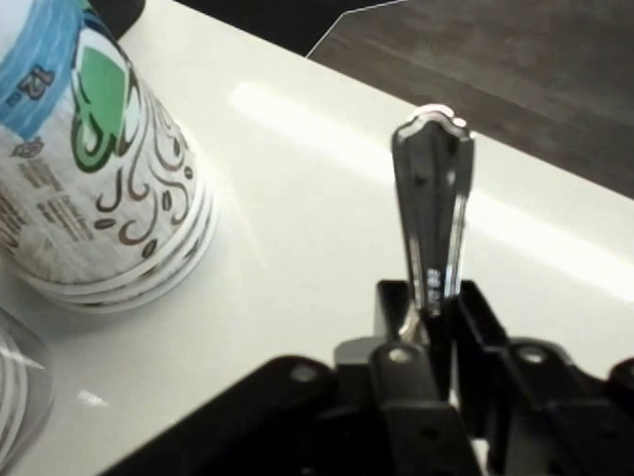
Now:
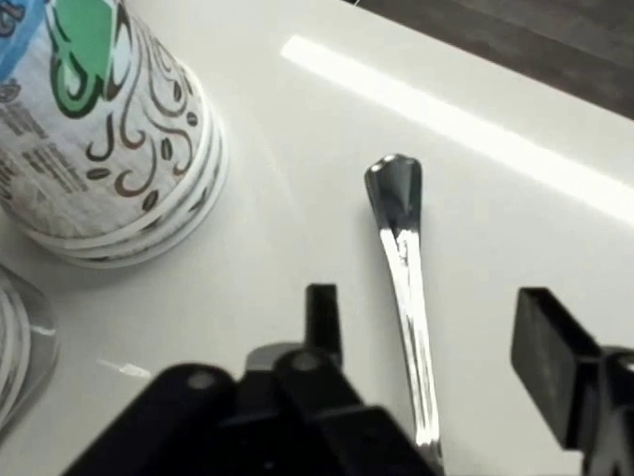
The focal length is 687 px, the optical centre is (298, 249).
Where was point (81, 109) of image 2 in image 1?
[95, 164]
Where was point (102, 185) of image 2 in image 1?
[107, 234]
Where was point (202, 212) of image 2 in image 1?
[194, 259]
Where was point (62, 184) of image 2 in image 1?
[70, 233]
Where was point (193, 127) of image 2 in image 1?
[189, 181]
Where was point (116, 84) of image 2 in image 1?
[127, 141]
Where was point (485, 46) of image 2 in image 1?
[430, 100]
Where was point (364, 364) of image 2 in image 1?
hidden
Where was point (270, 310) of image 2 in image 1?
[261, 352]
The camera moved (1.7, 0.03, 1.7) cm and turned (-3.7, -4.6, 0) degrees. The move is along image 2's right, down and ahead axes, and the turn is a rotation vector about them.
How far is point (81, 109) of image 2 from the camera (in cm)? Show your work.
Same point in image 1: (95, 164)
Lens distortion: small
With the camera's turn undone = (95, 164) rotated by (3.7, 4.6, 0) degrees = (152, 121)
Parallax in x = 152 − 81 = 71 px
Pixels from centre = 152 − 298 = -146 px
Depth = (focal length × move right − pixels from centre × move ahead) / parallax = (687 × 1.7 − (-146) × 1.7) / 71 = (1167.9 − (-248.2)) / 71 = 1416.1 / 71 = 19.9 cm
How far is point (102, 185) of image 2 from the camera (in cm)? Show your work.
Same point in image 1: (107, 234)
Lens distortion: small
With the camera's turn undone = (107, 234) rotated by (3.7, 4.6, 0) degrees = (165, 190)
Parallax in x = 165 − 102 = 63 px
Pixels from centre = 165 − 298 = -133 px
Depth = (focal length × move right − pixels from centre × move ahead) / parallax = (687 × 1.7 − (-133) × 1.7) / 63 = (1167.9 − (-226.1)) / 63 = 1394 / 63 = 22.1 cm
